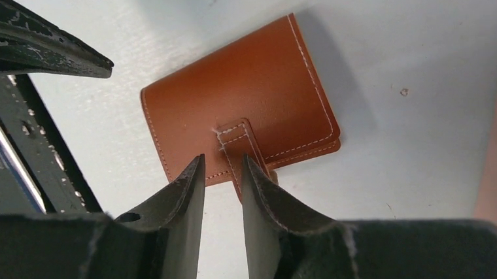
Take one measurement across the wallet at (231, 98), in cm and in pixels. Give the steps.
Physical span ~ 7.3 cm
Edges: (210, 54), (269, 174)
Span in the image = sqrt((269 - 210)**2 + (174 - 54)**2) = 134 px
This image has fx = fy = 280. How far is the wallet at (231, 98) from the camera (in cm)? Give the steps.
Depth = focal length * physical span / span in the image = 280 * 7.3 / 134 = 15.3 cm
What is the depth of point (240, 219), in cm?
21.4
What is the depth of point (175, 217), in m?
0.072
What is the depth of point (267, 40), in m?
0.140
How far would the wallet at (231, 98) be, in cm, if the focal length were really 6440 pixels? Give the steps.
Depth = focal length * physical span / span in the image = 6440 * 7.3 / 134 = 350.8 cm
